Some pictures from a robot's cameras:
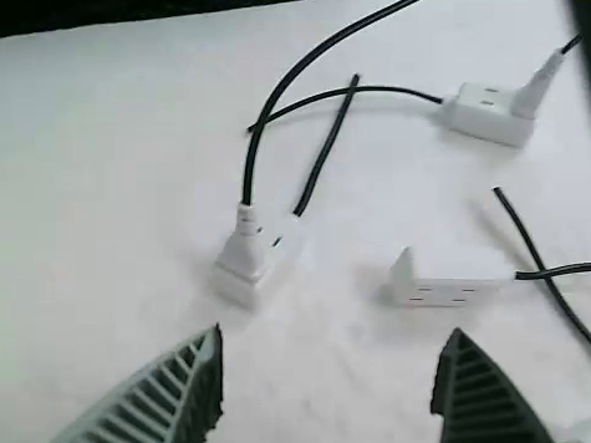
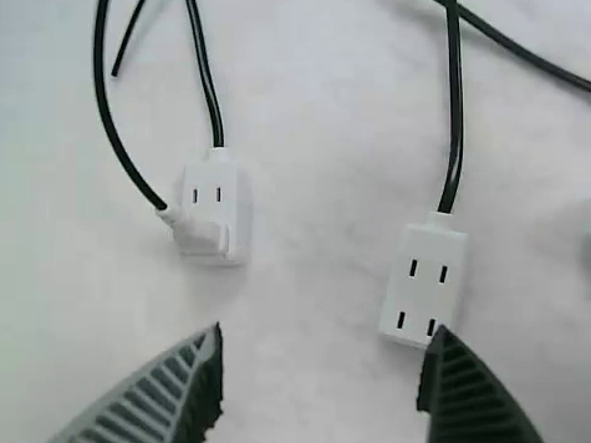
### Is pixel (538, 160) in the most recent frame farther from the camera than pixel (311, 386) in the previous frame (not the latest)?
No

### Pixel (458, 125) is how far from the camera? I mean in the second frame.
238 mm

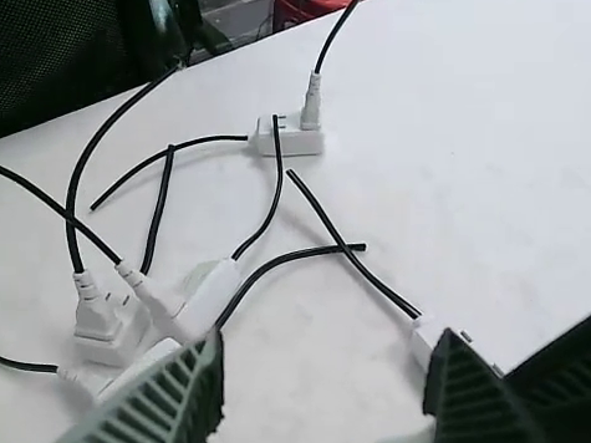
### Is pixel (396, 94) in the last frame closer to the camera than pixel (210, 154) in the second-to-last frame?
No

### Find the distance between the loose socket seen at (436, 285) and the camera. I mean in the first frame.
308 mm

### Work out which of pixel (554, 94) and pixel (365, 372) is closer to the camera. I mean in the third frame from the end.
Pixel (365, 372)

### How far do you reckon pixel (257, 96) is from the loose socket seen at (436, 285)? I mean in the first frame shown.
201 mm

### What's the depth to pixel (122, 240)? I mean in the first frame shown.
351 mm

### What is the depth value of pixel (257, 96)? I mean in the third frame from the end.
424 mm

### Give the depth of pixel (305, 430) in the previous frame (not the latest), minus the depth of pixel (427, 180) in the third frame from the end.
-114 mm

